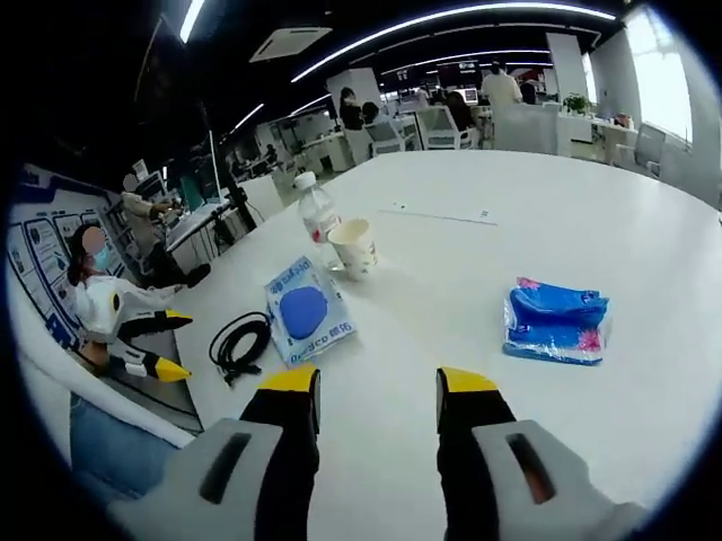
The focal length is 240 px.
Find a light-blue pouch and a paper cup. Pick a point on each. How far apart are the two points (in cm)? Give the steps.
Light-blue pouch: at (336, 326), depth ≈ 29.3 cm
Paper cup: at (350, 237), depth ≈ 36.3 cm
Offset across the image ≈ 12.1 cm
Depth offset = 36.3 - 29.3 = 7.0 cm
Straight-line distance = √(offset across the image² + depth offset²) = √(12.1² + 7.0²) = 14.0 cm
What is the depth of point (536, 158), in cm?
65.4
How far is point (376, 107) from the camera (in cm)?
257.2
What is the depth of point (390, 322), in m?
0.300
